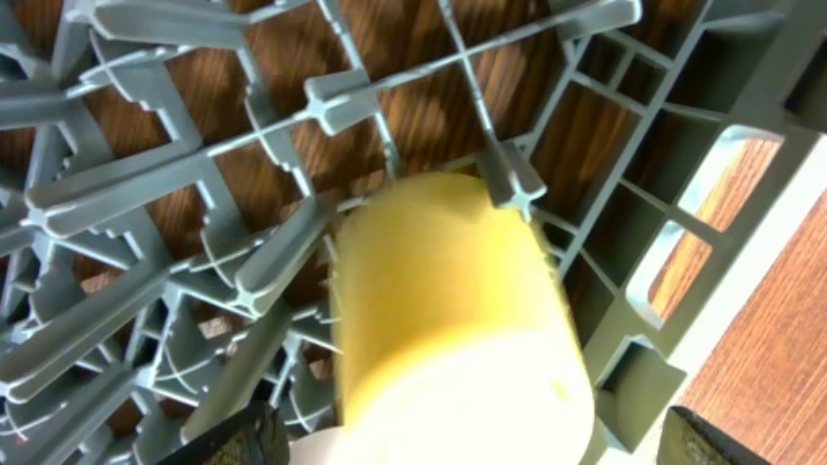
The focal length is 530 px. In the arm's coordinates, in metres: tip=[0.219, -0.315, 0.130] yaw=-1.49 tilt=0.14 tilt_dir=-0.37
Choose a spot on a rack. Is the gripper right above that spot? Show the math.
Rack: pixel (148, 108)
Going straight down, the gripper lands at: (460, 363)
Offset right in the picture ≈ -0.109 m
Offset up in the picture ≈ 0.049 m
Picture right, in the arm's axes = (cos(yaw), sin(yaw)) = (cos(-1.49), sin(-1.49)) = (0.081, -0.997)
Picture up, in the arm's axes = (-sin(yaw), cos(yaw)) = (0.997, 0.081)
Move = offset right × picture right + offset up × picture up = -0.109 × (0.081, -0.997) + 0.049 × (0.997, 0.081) = (0.040, 0.113) m
Target = tip + move = (0.219, -0.315) + (0.040, 0.113) = (0.259, -0.202) m
Distance to move = √(0.040² + 0.113²) = 0.120 m
Lined up (within 0.02 m)? 0.120 ≥ 0.02, so no
